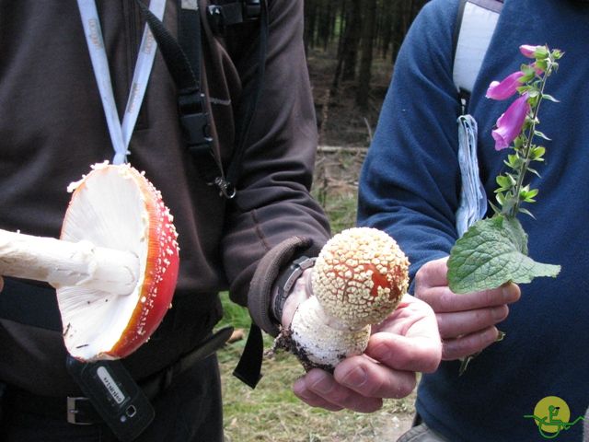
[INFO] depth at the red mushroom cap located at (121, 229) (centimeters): 72.5
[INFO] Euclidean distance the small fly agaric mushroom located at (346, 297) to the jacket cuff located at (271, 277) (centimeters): 11.2
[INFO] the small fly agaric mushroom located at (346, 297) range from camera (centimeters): 73.2
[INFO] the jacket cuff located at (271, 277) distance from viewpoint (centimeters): 82.7
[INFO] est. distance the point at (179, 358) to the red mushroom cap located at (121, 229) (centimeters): 25.2
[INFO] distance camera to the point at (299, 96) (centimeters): 94.4
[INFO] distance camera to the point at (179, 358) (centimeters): 94.0
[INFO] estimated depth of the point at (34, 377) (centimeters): 85.5
